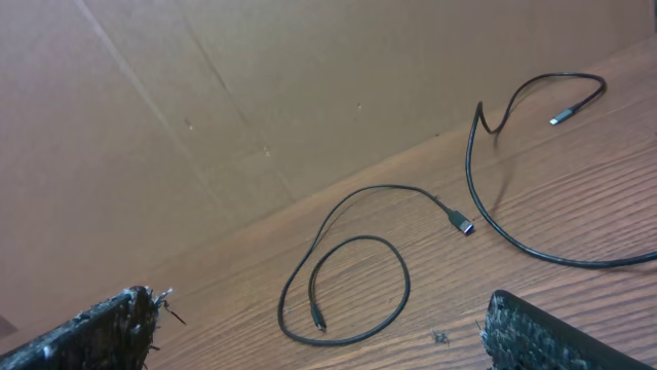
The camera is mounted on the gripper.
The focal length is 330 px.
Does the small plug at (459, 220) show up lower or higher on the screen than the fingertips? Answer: higher
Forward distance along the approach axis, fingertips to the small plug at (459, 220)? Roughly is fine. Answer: 251 mm
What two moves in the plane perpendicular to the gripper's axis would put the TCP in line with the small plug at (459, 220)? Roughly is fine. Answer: right by 148 mm and down by 121 mm
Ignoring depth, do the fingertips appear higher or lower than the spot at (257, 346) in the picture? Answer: higher
